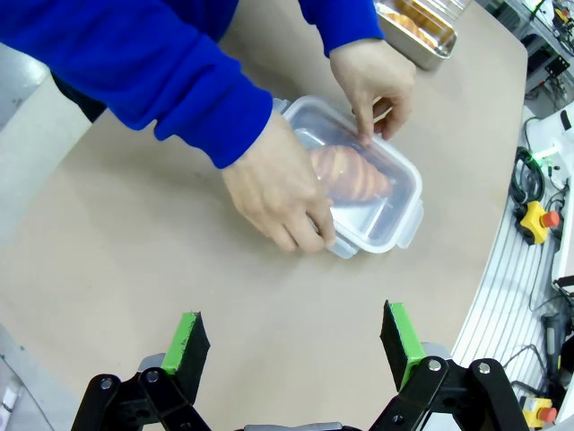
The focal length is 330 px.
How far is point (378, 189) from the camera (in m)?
0.40
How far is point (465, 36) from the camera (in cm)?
59.3
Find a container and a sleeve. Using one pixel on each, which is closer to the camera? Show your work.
Container: pixel (373, 186), depth ≈ 39.9 cm
Sleeve: pixel (126, 53), depth ≈ 21.3 cm
Depths: 21.3 < 39.9
Closer: sleeve
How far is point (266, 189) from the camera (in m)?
0.29
